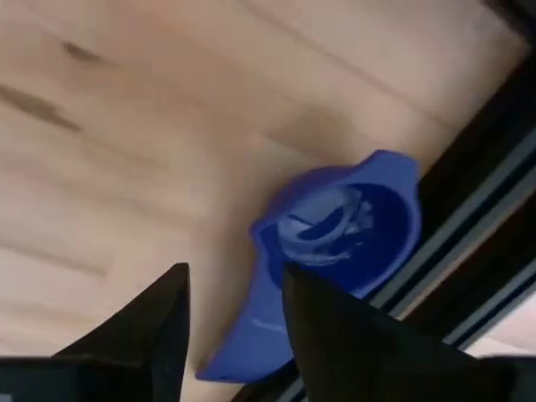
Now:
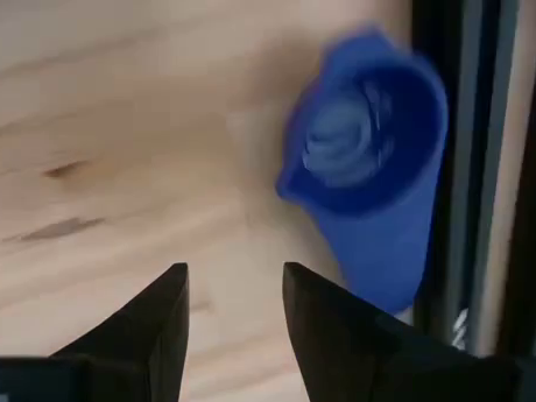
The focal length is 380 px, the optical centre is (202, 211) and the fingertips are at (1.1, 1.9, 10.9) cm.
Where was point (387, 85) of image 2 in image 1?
[376, 208]
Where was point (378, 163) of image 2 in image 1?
[329, 259]
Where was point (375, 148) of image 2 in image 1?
[335, 248]
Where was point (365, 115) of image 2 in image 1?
[343, 217]
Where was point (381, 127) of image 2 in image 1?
[348, 235]
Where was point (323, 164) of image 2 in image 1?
[288, 231]
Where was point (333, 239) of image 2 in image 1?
[253, 295]
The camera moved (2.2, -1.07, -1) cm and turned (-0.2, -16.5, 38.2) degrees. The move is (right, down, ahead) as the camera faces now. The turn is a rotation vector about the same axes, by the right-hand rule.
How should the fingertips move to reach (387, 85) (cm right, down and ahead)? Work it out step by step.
Same point in image 1: (376, 208)
Lens distortion: small
Without the rotation = (376, 208) rotated by (0.2, 16.5, -38.2) degrees = (473, 39)
Disparity in x = 473 - 387 = 86 px
Pixels from centre = 473 - 202 = 271 px
Depth = (focal length × move right - pixels from centre × move ahead) / disparity = (380 × 2.2 - 271 × (-1)) / 86 = (836 - (-271)) / 86 = 1107 / 86 = 12.9 cm
Right of the camera = (x - centre x) × depth / focal length = (387 - 202) × 12.9 / 380 = 6.3 cm
Down from the camera = (y - centre y) × depth / focal length = (85 - 211) × 12.9 / 380 = -4.3 cm
From the fingertips = (right, down, depth) - fingertips = (6.3, -4.3, 12.9) - (1.1, 1.9, 10.9) = (5.2, -6.2, 2.0) cm
Between the fingers? no
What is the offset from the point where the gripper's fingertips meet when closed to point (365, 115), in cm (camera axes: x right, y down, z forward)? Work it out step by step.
Same point in image 1: (343, 217)
Lens distortion: small
Without the rotation = (343, 217) rotated by (0.2, 16.5, -38.2) degrees = (444, 75)
Disparity in x = 444 - 365 = 79 px
Pixels from centre = 444 - 202 = 242 px
Depth = (focal length × move right - pixels from centre × move ahead) / disparity = (380 × 2.2 - 242 × (-1)) / 79 = (836 - (-242)) / 79 = 1078 / 79 = 13.6 cm
Right of the camera = (x - centre x) × depth / focal length = (365 - 202) × 13.6 / 380 = 5.8 cm
Down from the camera = (y - centre y) × depth / focal length = (115 - 211) × 13.6 / 380 = -3.4 cm
From the fingertips = (right, down, depth) - fingertips = (5.8, -3.4, 13.6) - (1.1, 1.9, 10.9) = (4.7, -5.3, 2.7) cm
Between the fingers? no
